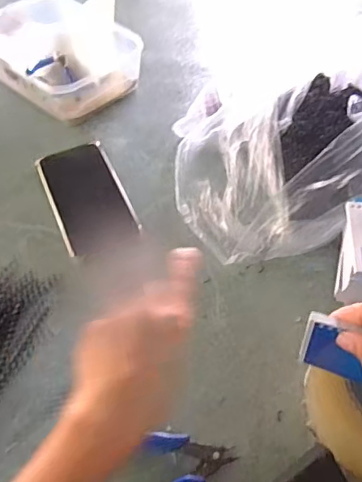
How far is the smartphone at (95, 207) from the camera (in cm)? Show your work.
Edges: (65, 149), (106, 252)
Real span across the line of sight: about 12.8 cm
Span in pixels = sqrt((106 - 65)^2 + (252 - 149)^2) = 111 px
Focal length: about 500 px
Distance from the camera = focal length * real span / span in pixels = 500 * 12.8 / 111 = 57.7 cm
